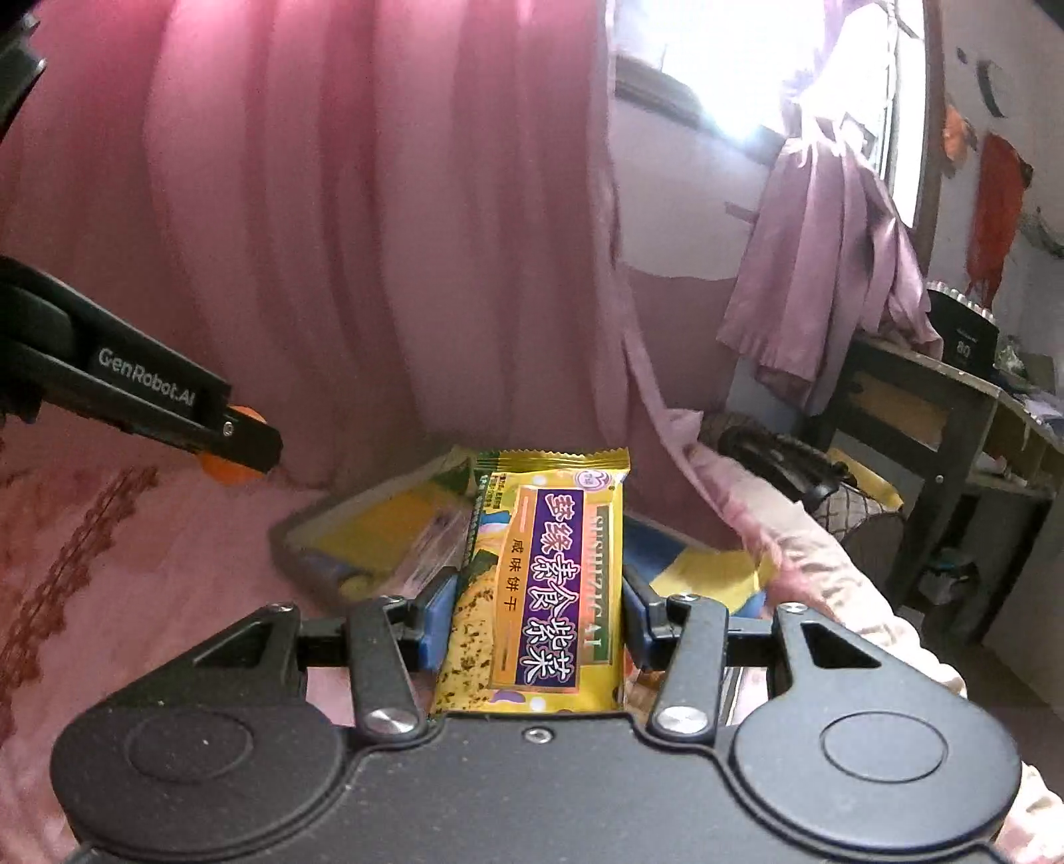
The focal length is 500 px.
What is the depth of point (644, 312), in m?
0.708
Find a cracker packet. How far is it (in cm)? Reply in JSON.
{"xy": [537, 640], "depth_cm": 11.5}
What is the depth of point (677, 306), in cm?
71.9
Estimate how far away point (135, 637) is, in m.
0.242
